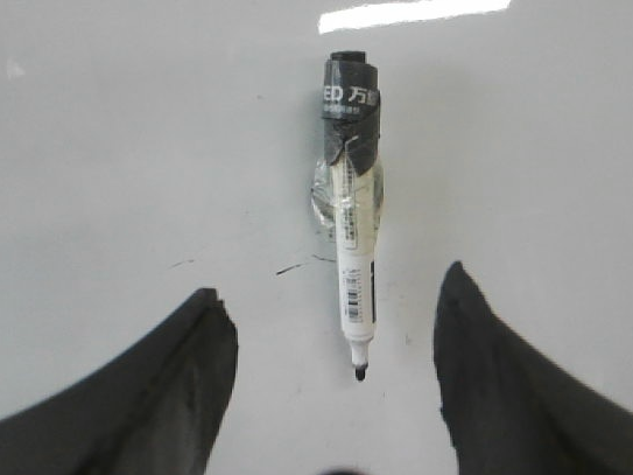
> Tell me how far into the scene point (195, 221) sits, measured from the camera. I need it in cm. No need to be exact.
Estimated at 24cm.
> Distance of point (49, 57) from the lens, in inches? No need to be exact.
Roughly 9in.
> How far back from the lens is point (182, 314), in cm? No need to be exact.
Point (182, 314) sits about 11cm away.
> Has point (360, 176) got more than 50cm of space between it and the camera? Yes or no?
No.
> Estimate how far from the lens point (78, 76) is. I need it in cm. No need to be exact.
I'd say 22cm.
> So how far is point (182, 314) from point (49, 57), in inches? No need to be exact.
They're about 6in apart.
